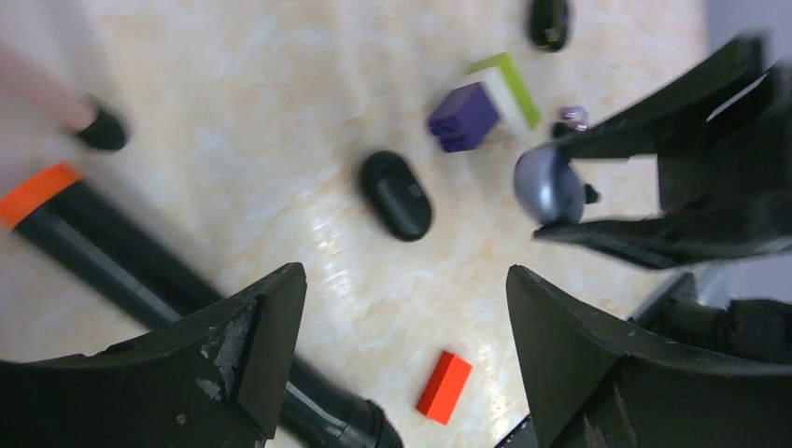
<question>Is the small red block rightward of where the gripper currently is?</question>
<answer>Yes.</answer>
